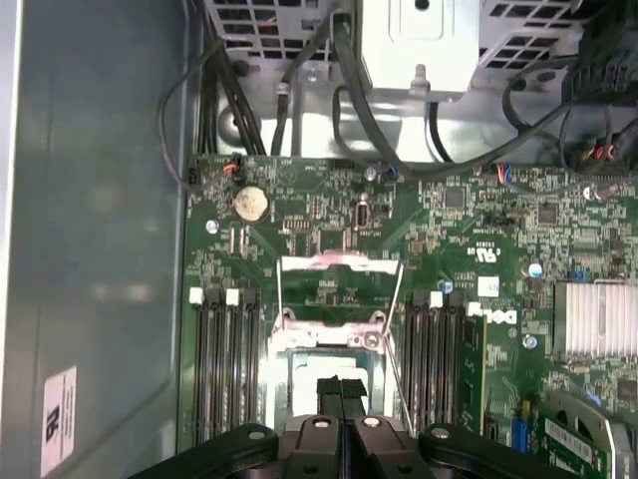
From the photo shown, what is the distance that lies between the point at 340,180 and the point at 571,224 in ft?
0.486

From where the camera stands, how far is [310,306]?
24.3 centimetres

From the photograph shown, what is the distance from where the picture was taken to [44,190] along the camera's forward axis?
0.395 feet

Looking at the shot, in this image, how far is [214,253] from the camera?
0.243 m

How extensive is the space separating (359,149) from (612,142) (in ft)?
0.507

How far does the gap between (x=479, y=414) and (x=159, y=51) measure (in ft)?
0.834

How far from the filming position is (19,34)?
110 mm

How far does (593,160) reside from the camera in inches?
9.49

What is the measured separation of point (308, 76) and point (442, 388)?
8.47 inches

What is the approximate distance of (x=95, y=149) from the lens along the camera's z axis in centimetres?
14.8

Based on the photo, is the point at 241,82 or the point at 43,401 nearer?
the point at 43,401

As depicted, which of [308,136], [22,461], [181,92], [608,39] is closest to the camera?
[22,461]

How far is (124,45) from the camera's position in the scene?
167 mm

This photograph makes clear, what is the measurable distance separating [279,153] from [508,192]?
5.82 inches

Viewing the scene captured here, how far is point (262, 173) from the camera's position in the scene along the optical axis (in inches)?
9.63

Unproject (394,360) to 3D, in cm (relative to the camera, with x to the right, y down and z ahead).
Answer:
(4.5, 7.0, 23.8)

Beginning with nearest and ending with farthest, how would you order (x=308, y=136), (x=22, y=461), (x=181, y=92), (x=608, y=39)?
1. (x=22, y=461)
2. (x=608, y=39)
3. (x=181, y=92)
4. (x=308, y=136)

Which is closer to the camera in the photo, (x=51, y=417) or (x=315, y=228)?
(x=51, y=417)

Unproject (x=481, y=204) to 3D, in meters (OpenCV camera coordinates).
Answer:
(0.102, -0.025, 0.246)

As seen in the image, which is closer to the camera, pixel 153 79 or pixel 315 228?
pixel 153 79

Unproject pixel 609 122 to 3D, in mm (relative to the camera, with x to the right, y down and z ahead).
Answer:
(176, -74, 236)

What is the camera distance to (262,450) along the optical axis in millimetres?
101

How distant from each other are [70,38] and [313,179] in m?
0.142
